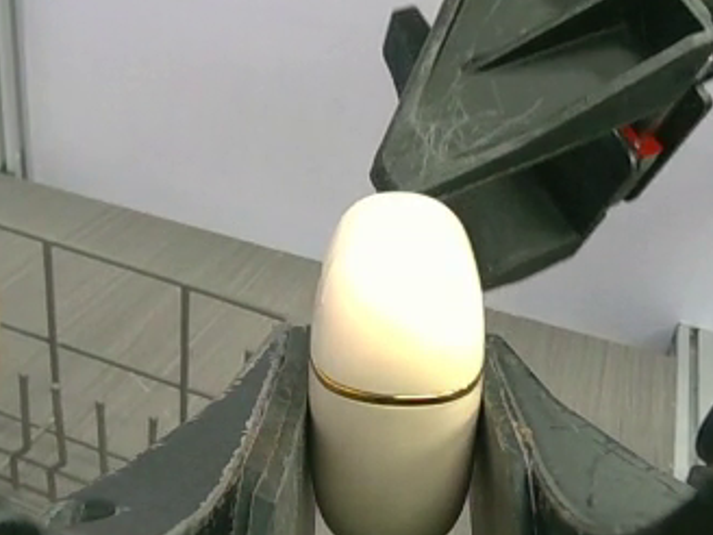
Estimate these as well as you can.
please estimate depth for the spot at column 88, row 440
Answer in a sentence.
The depth of the spot at column 88, row 440 is 576 millimeters.

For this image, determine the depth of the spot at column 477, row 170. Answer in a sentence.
The spot at column 477, row 170 lies at roughly 177 millimeters from the camera.

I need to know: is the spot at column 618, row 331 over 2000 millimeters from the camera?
No.

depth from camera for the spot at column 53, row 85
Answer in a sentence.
The spot at column 53, row 85 has a depth from the camera of 909 millimeters.

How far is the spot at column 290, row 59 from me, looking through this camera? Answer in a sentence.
In this image, the depth of the spot at column 290, row 59 is roughly 803 millimeters.

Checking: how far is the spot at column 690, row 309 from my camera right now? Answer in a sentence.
The spot at column 690, row 309 lies at roughly 779 millimeters from the camera.

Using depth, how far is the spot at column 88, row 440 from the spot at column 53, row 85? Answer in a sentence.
The segment joining the spot at column 88, row 440 and the spot at column 53, row 85 has a length of 472 millimeters.

